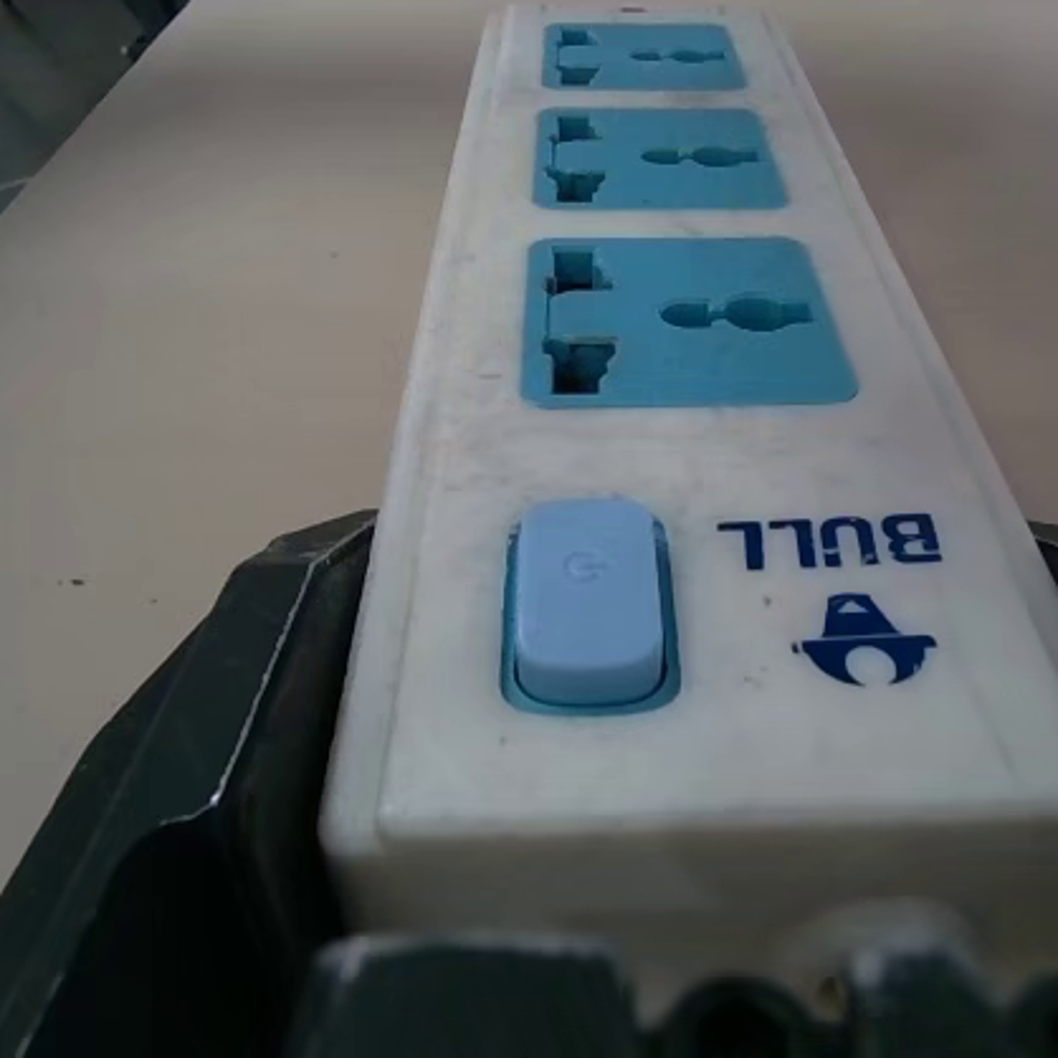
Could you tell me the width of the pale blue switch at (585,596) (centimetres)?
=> Roughly 1.1 cm
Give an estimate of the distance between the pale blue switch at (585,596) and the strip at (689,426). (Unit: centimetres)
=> Roughly 2.3 cm
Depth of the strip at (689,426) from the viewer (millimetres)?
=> Roughly 87 mm
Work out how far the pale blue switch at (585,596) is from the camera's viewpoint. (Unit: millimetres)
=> Roughly 69 mm
